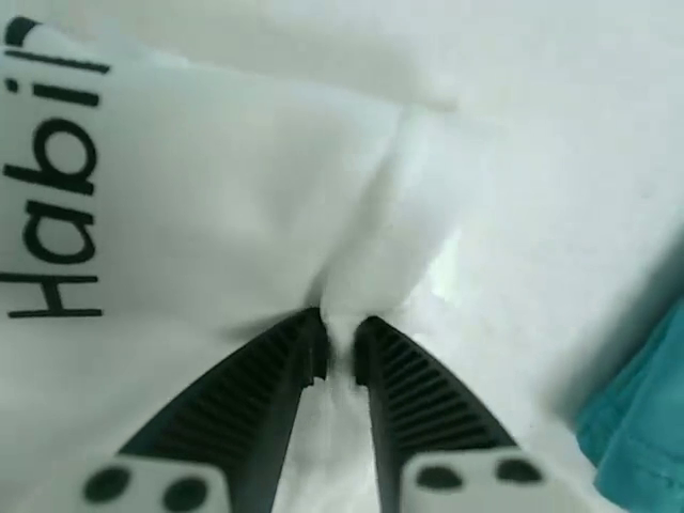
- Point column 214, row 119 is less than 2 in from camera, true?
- no
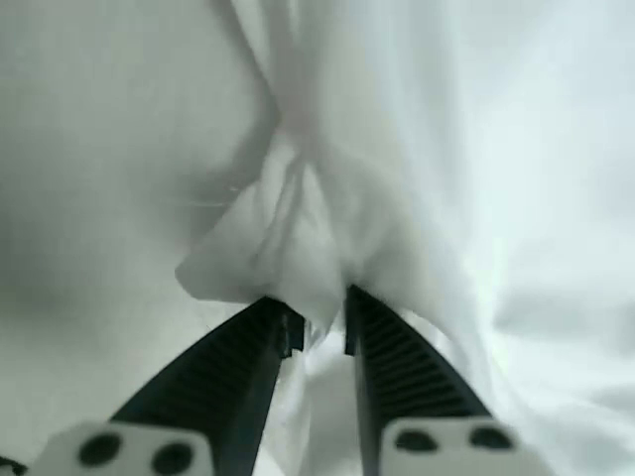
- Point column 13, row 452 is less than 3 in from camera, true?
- no
